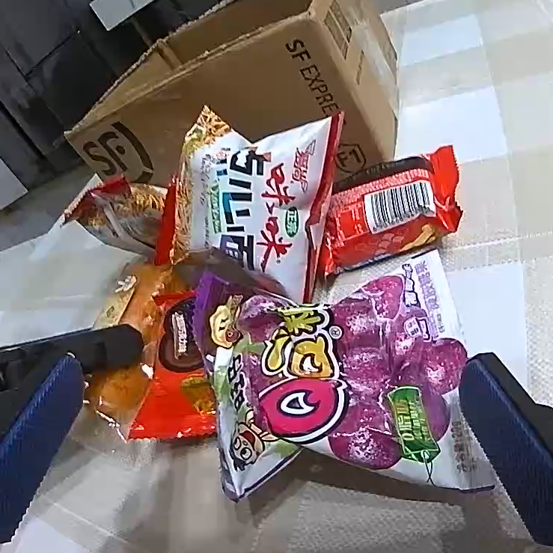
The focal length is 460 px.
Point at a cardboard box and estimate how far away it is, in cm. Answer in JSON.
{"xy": [297, 50], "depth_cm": 19.9}
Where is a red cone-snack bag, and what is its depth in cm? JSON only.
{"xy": [389, 209], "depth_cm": 18.0}
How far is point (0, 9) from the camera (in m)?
1.708
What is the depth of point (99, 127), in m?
0.273
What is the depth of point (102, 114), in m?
0.268
